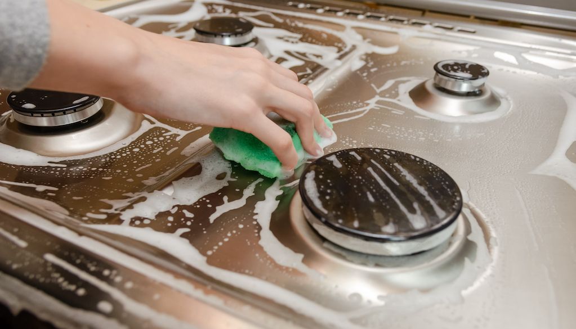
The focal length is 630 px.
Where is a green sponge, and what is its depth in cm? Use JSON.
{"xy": [260, 150], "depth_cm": 45.0}
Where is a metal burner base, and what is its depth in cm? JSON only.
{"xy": [454, 101], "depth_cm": 56.8}
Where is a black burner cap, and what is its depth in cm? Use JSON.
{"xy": [380, 195], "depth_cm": 40.2}
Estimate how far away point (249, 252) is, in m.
0.402
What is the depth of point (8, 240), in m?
0.391
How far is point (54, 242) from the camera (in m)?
0.390
